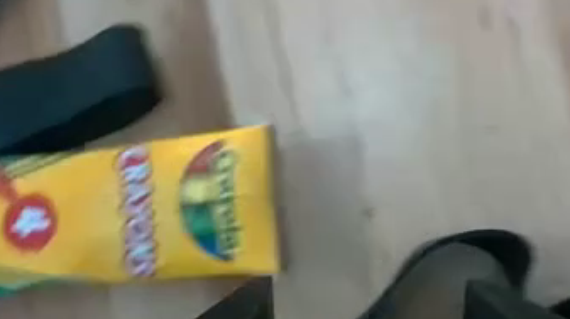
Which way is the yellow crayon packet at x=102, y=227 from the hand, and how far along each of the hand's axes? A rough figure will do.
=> Left by 6 cm, up by 1 cm, forward by 3 cm.
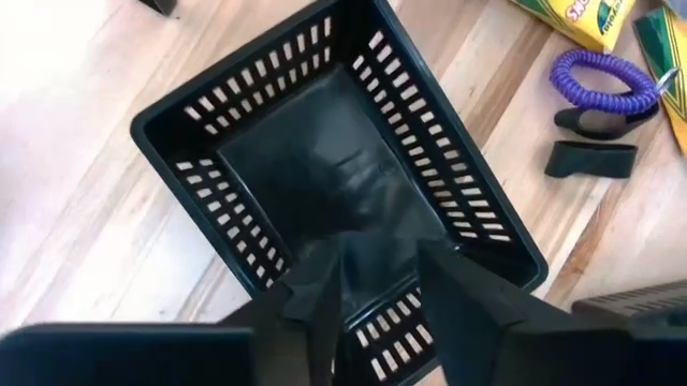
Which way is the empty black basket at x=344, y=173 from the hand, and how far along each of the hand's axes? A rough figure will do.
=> Left by 1 cm, up by 0 cm, forward by 9 cm.
